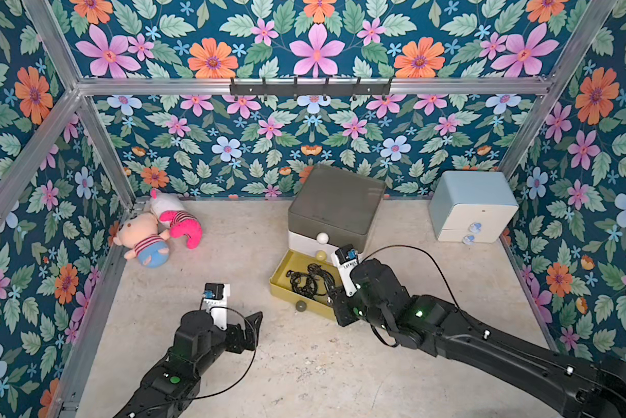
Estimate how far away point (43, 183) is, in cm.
87.1
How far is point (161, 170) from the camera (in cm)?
117.9
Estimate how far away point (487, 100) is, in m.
1.00
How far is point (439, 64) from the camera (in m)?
0.92
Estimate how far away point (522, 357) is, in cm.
47.8
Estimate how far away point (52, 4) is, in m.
0.82
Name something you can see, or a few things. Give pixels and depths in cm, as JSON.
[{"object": "pink white plush toy", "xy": [171, 211], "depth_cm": 105.8}, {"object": "black hook rail", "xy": [326, 89], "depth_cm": 93.9}, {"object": "blue pig plush toy", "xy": [139, 231], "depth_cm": 105.3}]
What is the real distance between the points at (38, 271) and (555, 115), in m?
1.32
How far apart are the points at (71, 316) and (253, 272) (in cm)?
48.1
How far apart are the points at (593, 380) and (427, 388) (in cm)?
46.7
